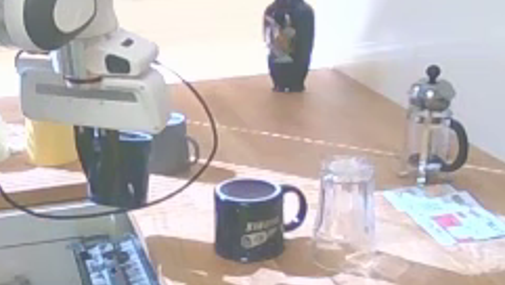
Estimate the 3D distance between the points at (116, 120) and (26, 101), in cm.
12.9
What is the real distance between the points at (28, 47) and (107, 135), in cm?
19.4
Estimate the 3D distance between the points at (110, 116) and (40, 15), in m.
0.194
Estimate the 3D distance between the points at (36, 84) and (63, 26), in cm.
17.7
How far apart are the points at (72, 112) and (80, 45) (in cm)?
10.7
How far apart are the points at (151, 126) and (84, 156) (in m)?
0.120
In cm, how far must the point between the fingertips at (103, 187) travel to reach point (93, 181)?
2.0
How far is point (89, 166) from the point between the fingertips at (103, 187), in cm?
3.9
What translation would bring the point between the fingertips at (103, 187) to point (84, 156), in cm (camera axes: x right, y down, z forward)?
-2.3, -4.0, -2.8
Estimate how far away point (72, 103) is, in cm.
103.1
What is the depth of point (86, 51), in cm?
95.9
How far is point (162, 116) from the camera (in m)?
0.998
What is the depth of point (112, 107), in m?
1.009
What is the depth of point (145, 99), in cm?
97.6
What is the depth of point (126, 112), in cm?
100.3
